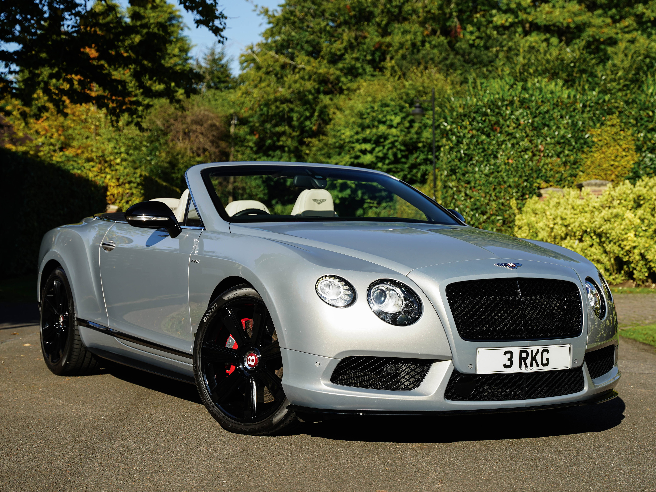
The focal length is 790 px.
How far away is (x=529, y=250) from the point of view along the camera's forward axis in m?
4.36

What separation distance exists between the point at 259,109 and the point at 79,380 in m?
36.3

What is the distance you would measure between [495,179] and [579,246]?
4206mm

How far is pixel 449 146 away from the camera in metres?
18.5

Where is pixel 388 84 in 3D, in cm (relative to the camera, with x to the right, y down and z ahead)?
(249, -669, 3241)

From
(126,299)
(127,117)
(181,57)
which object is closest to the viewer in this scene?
(126,299)

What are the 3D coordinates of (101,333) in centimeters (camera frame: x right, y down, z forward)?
(-158, 61, 550)

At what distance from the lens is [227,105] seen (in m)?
44.9

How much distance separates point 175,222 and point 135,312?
69cm

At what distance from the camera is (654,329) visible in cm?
868

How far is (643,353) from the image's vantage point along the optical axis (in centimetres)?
737

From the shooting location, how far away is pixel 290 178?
5.40 meters

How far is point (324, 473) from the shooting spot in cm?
356

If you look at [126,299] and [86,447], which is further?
[126,299]

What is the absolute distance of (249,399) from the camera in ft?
13.6

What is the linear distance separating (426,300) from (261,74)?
129 ft

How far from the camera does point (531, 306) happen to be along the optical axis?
12.6ft

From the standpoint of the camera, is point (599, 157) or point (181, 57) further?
point (181, 57)

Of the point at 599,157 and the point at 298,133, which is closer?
the point at 599,157

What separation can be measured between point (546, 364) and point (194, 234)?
85.7 inches

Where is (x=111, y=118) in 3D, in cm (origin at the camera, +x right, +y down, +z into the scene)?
(-466, -275, 1696)

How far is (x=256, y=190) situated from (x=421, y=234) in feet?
4.45

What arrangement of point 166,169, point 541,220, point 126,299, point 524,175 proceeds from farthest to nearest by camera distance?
1. point 166,169
2. point 524,175
3. point 541,220
4. point 126,299
